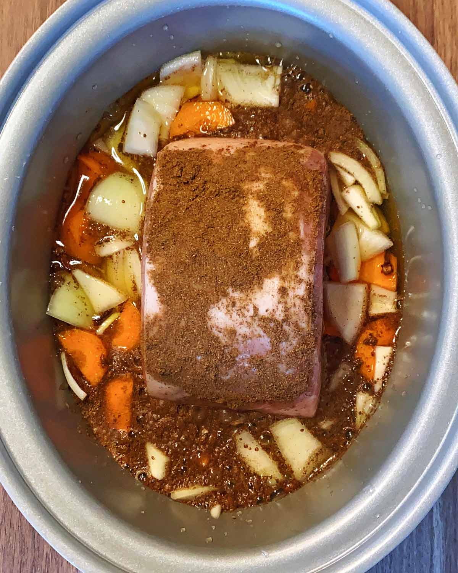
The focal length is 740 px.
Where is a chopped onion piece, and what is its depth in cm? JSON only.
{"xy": [249, 83], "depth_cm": 44.5}
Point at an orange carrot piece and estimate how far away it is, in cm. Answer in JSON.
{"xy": [200, 118], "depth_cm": 44.6}
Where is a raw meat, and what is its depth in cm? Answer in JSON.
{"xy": [220, 282], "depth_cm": 39.5}
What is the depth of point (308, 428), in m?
0.443
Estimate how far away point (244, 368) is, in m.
0.404
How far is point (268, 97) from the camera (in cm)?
44.5
